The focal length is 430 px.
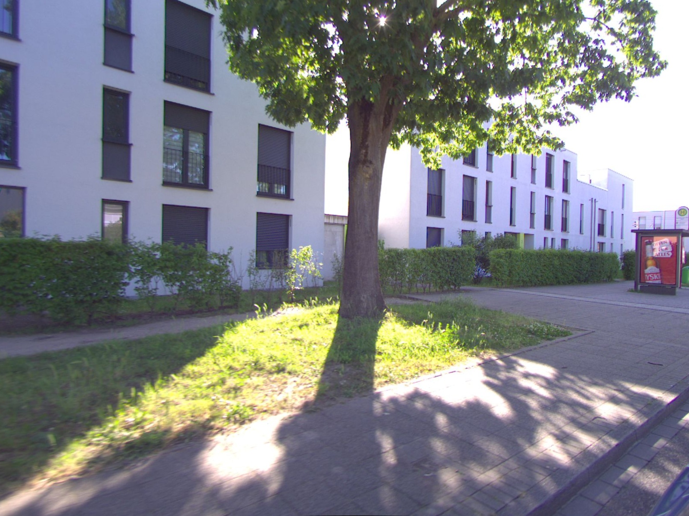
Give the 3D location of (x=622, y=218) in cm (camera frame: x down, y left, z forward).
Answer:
(-367, -2654, 3994)

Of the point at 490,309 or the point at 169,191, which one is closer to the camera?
the point at 490,309

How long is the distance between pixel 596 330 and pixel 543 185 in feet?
77.3

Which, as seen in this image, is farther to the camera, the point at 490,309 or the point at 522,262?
the point at 522,262

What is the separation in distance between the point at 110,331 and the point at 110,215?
20.2 ft

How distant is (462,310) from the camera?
326 inches

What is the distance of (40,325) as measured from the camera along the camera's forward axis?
686 centimetres

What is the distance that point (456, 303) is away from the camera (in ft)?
29.9

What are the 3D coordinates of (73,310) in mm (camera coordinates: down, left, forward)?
(806, 4318, 6975)

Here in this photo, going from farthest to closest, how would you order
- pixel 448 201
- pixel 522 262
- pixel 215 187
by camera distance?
pixel 448 201 → pixel 522 262 → pixel 215 187

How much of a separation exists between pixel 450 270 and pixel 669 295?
7.24 metres

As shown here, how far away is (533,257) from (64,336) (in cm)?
1528

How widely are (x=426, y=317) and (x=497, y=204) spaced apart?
62.6 ft

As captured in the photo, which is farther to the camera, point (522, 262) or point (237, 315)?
point (522, 262)

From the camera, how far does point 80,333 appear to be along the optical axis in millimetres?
6460

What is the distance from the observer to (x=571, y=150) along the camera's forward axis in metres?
31.4

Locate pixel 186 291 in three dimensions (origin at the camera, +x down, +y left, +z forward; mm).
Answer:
(617, 2991, 8208)

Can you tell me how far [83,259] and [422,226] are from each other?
1514 cm

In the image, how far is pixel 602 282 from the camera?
18382 mm

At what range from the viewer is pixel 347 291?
24.7 feet

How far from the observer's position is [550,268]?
678 inches

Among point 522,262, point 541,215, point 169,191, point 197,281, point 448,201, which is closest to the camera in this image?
point 197,281

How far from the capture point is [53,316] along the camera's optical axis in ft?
24.8
